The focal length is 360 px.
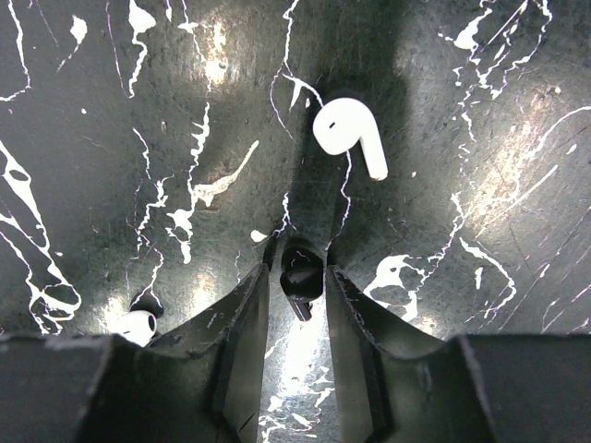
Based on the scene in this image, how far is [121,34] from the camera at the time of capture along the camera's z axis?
112 millimetres

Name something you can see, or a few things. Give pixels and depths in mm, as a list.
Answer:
- white earbud (347,133): 109 mm

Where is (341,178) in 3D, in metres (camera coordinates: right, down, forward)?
(0.015, -0.017, 0.130)

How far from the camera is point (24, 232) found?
0.156 metres

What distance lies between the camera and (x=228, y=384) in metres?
0.066

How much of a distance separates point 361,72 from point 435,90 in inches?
0.94

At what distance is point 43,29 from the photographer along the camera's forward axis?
11.3 centimetres

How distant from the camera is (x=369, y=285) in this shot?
6.02 inches

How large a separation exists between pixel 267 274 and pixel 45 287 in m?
0.116

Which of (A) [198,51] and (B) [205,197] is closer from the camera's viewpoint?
(A) [198,51]

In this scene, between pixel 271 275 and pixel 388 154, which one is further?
pixel 271 275

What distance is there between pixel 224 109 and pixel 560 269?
141mm

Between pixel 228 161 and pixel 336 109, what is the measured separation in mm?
44

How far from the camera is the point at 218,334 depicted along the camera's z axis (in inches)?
3.10

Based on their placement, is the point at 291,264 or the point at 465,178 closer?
the point at 465,178

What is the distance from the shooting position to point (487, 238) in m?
0.137

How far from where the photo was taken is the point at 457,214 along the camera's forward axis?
133mm

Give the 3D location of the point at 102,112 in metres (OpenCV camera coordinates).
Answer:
(-0.069, -0.040, 0.125)
